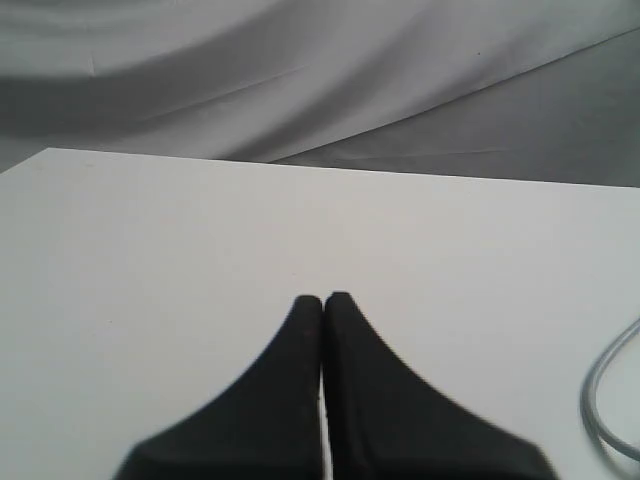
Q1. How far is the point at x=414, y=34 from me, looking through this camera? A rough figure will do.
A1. Roughly 42 in

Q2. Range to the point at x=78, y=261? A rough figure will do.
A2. Roughly 20 in

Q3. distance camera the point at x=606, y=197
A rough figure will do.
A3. Roughly 25 in

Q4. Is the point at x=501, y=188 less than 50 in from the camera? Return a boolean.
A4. True

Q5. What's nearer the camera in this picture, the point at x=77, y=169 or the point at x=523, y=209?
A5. The point at x=523, y=209

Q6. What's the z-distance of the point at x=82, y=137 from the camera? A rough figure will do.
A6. Roughly 48 in

